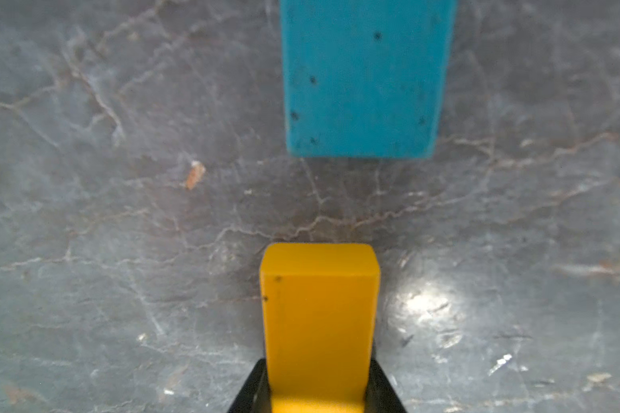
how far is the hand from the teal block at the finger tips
roughly 3.7 in
